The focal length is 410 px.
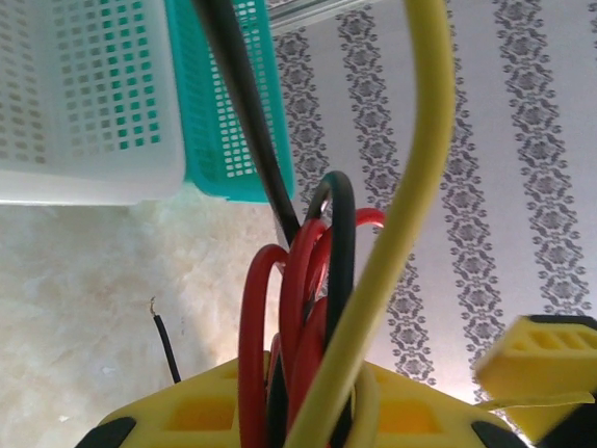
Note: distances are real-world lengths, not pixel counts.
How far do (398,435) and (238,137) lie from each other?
1.867ft

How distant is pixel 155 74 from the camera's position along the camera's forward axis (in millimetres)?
340

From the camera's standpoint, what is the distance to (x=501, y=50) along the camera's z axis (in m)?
0.696

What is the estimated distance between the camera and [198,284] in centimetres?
51.4

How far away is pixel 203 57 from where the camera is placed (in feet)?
1.976

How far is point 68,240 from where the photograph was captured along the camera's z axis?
34.8 cm

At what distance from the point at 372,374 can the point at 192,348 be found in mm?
445

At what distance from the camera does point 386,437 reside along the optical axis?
0.199ft

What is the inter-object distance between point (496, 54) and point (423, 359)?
560 mm

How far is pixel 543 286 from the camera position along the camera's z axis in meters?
0.692

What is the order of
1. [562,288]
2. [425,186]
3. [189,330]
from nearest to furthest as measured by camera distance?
[425,186] → [189,330] → [562,288]

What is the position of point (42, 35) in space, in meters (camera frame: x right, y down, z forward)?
(-0.217, -0.159, 0.344)

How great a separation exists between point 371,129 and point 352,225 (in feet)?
2.424

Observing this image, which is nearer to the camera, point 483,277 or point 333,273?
point 333,273

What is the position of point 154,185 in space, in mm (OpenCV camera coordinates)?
(-108, -29, 307)

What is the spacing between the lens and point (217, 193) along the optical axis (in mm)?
389

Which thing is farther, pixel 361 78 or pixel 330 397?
pixel 361 78

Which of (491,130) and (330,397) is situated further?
(491,130)

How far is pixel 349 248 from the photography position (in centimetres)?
7.1

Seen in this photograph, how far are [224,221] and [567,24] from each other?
25.10 inches

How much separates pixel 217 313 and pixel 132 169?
0.268 metres

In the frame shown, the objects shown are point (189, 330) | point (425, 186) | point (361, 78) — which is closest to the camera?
point (425, 186)

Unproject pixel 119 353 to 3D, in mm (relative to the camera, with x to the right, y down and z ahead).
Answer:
(-167, 121, 379)
